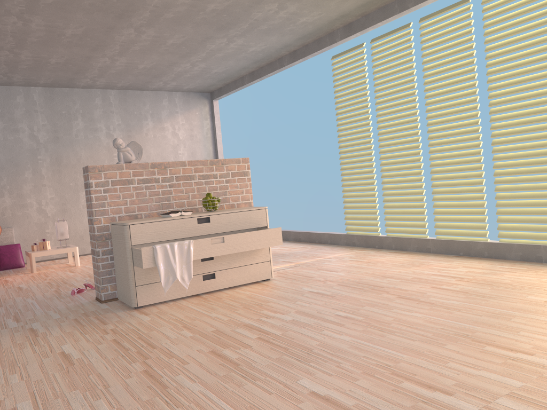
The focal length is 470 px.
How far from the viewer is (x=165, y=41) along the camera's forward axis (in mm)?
5235

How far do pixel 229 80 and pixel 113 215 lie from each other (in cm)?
422

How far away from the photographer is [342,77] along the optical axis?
17.7 ft

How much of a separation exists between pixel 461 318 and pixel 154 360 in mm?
1564

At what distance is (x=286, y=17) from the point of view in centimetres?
481

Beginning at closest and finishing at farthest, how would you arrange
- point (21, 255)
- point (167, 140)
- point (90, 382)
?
point (90, 382)
point (21, 255)
point (167, 140)

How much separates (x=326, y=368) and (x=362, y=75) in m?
3.87

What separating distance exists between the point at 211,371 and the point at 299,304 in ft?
3.61

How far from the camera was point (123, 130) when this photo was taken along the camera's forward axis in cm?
734

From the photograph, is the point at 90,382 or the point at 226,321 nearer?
the point at 90,382

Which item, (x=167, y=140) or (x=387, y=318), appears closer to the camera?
(x=387, y=318)

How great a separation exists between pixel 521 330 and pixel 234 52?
4.72 metres

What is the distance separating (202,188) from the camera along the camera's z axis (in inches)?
161

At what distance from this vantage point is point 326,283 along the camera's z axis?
3.63 metres

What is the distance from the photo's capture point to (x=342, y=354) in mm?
2110

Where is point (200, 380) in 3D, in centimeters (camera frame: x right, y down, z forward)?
(-30, 73, 196)

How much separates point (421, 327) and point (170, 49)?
14.5ft

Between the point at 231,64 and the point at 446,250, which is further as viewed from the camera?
the point at 231,64

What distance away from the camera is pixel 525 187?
3.75 m

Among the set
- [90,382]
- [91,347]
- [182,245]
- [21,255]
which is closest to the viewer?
[90,382]

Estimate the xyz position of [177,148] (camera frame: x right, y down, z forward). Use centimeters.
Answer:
(-158, -94, 782)

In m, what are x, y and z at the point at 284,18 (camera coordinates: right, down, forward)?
(0.12, -1.90, 4.83)

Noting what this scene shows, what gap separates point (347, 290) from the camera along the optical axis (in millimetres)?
3335
